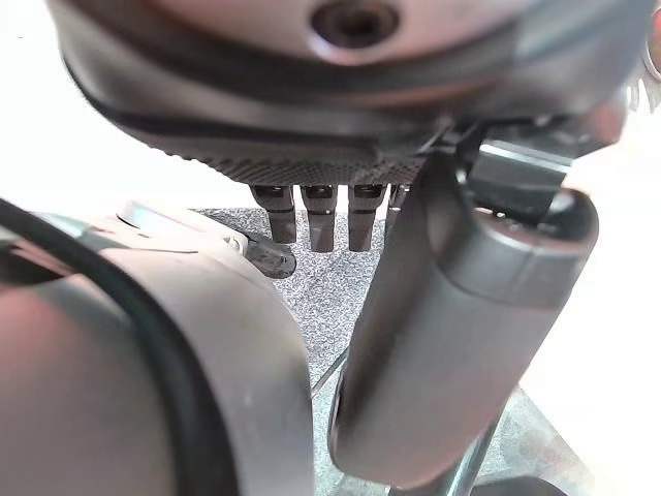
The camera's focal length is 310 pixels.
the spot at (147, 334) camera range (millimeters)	98
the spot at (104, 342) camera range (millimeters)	112
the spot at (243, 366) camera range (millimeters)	103
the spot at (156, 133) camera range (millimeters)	59
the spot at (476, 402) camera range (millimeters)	66
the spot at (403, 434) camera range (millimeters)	76
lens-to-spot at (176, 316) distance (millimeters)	98
